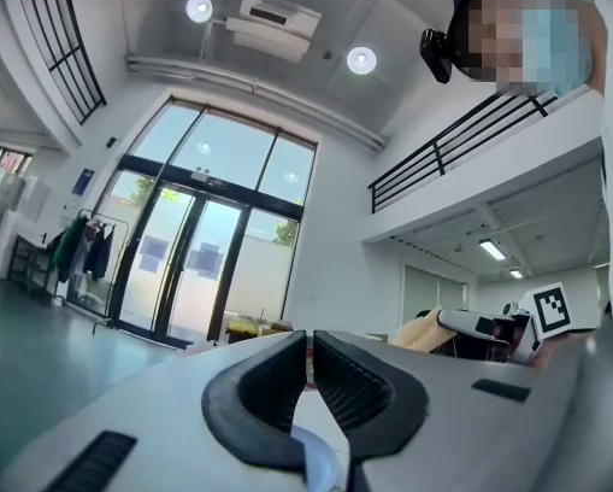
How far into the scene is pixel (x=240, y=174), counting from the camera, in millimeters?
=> 2986 mm
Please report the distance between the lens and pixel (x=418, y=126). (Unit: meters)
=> 2.721 m
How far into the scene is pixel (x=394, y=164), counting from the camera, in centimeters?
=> 317.5 cm
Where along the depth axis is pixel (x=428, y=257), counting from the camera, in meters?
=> 3.948 m
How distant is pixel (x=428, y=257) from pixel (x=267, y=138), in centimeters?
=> 456.1 cm
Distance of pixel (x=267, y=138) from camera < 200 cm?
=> No
